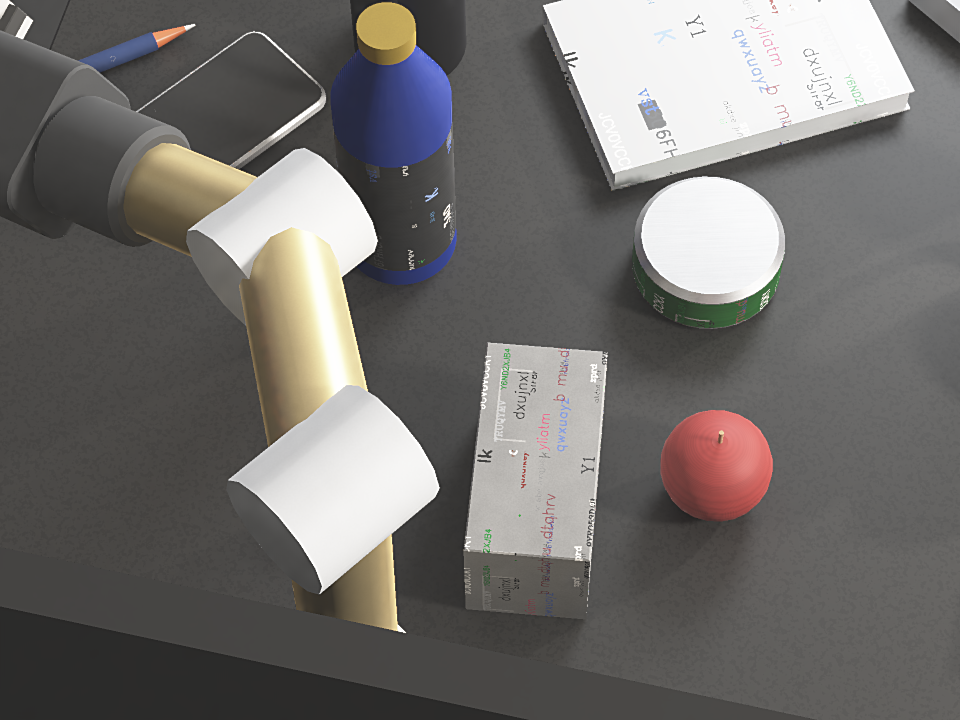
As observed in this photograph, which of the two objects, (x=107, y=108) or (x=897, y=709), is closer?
(x=107, y=108)

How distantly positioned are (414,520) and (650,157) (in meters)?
0.26

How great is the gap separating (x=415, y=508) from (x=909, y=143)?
617 mm

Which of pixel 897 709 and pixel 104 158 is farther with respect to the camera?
pixel 897 709

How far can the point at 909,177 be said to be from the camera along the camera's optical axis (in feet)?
4.69

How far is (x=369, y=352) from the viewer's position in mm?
1376

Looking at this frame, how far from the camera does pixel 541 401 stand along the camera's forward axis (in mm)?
1275

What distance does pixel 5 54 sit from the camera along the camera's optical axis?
42.60 inches

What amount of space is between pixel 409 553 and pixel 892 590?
0.26m

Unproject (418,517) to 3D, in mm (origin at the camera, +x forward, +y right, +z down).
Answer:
(1324, -33, 85)

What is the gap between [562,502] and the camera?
1.25m

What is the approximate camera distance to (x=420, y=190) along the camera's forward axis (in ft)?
4.33

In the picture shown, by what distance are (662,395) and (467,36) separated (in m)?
0.27

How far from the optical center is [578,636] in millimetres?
1289

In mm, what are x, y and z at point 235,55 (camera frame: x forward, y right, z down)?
(1469, -147, -183)

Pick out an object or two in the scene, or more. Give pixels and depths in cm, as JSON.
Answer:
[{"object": "marker", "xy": [132, 49], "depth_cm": 147.0}, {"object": "bottle", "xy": [397, 146], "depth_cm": 127.8}]

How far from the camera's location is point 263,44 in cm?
147.3

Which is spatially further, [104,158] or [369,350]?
[369,350]
